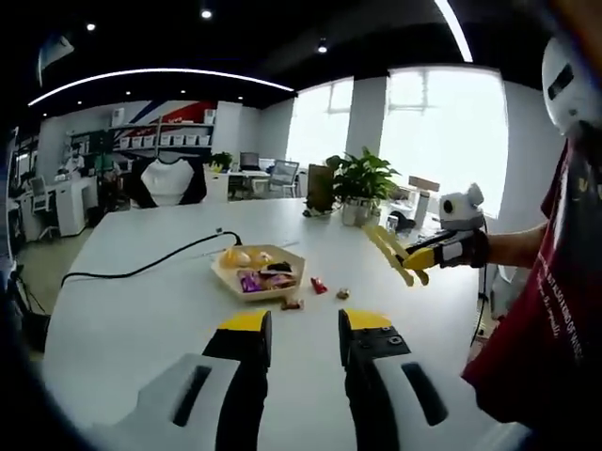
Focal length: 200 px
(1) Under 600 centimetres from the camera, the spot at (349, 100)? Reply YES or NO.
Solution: YES
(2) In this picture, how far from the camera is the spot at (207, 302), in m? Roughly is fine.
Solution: About 0.31 metres.
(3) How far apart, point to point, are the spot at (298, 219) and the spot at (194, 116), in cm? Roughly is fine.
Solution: ~475 centimetres
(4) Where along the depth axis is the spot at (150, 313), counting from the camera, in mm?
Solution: Its depth is about 239 millimetres.
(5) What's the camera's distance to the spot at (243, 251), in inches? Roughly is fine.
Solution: That's 19 inches.
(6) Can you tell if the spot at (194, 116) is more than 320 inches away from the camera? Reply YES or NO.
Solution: NO
